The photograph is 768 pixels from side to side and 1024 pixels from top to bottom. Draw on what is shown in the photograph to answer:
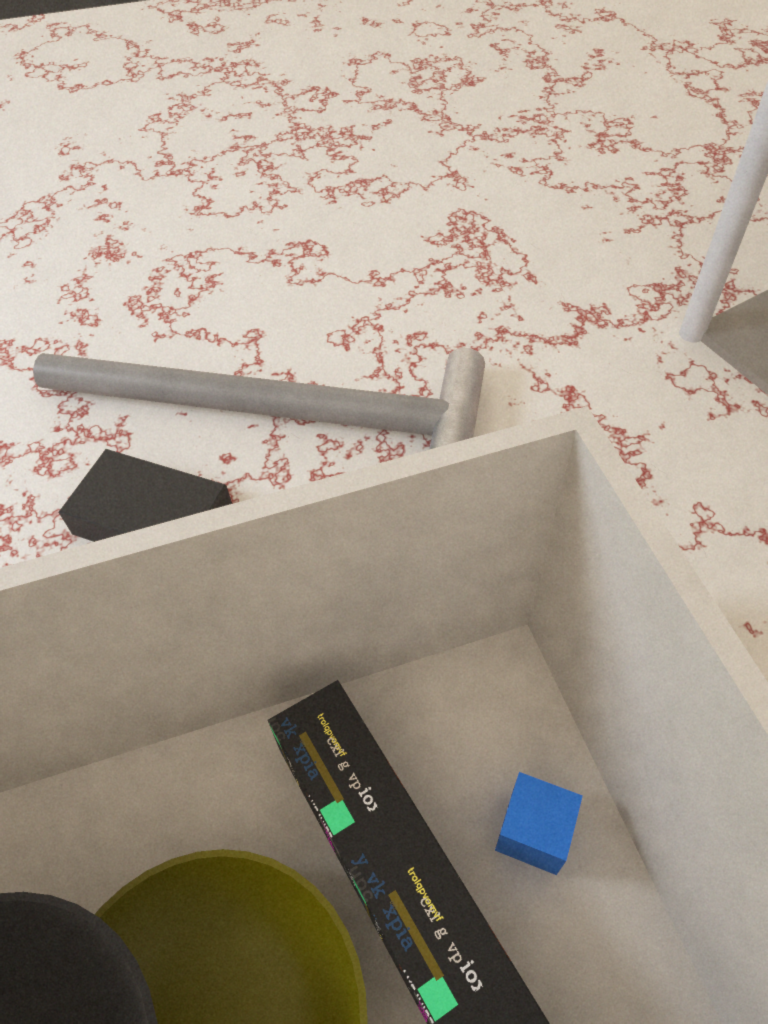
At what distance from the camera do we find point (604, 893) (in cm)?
37.3

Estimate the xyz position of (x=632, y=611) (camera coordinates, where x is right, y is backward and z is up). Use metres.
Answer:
(0.098, -0.315, -0.039)

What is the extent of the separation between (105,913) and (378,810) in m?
0.125

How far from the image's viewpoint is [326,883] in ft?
1.245

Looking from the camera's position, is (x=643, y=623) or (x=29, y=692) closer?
(x=643, y=623)

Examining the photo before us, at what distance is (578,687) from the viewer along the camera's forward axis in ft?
1.316

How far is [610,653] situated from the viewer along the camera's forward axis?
34.9cm

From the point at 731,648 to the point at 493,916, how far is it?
188 mm

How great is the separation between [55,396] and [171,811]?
318 mm

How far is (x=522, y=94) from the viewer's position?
2.617 feet

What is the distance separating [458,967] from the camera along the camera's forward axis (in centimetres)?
31.8

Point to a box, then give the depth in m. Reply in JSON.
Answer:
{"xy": [136, 497], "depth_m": 0.487}

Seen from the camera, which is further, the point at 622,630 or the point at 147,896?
the point at 147,896

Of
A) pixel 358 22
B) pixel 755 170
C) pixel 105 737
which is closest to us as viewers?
pixel 105 737

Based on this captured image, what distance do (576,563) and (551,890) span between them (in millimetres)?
155

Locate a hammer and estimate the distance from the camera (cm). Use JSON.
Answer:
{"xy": [282, 396], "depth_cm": 53.6}

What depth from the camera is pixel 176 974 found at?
1.168 ft

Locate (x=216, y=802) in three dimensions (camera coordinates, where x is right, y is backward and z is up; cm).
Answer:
(-8.4, -40.3, -14.6)

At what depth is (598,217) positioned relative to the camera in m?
0.678
